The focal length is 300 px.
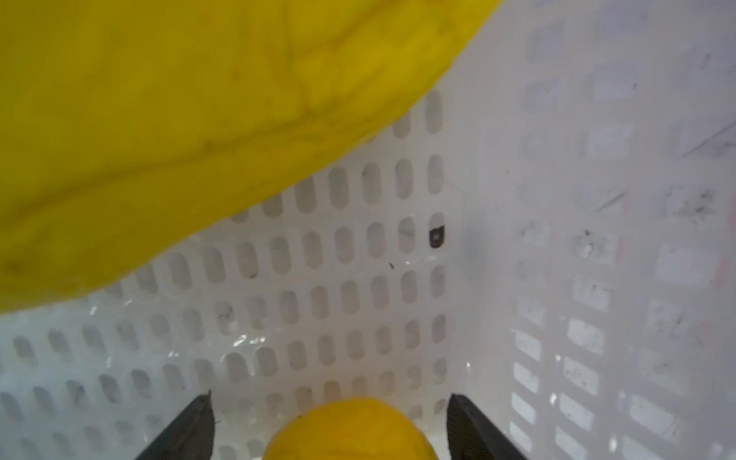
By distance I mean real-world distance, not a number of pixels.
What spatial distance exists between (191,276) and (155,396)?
0.144ft

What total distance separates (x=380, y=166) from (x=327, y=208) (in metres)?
0.020

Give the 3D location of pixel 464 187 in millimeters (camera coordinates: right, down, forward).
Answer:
(29, -12, 98)

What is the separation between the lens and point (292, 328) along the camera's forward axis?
3.87 inches

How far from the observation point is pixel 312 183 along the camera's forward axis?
3.55 inches

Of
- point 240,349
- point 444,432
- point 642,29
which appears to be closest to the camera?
point 642,29

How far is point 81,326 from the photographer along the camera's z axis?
83 mm

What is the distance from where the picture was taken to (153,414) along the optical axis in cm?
9.5

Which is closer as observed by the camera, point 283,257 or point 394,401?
point 283,257

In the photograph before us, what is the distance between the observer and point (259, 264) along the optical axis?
0.091m

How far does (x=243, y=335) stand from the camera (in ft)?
0.313

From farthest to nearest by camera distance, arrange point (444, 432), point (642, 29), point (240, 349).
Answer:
point (444, 432), point (240, 349), point (642, 29)

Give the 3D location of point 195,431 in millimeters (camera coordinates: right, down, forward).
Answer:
(-46, 50, 75)

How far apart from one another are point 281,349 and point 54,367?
0.071m

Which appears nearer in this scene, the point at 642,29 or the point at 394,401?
the point at 642,29

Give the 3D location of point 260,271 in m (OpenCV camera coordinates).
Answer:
(-0.034, 0.012, 0.092)

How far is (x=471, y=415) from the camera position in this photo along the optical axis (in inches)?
3.30

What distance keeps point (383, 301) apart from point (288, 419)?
0.054 metres

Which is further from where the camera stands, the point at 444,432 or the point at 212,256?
the point at 444,432

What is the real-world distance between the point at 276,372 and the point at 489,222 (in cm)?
8.5

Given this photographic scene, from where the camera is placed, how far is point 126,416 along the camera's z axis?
0.093 m

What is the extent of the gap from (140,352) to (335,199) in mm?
78

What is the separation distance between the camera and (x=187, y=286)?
0.088 m
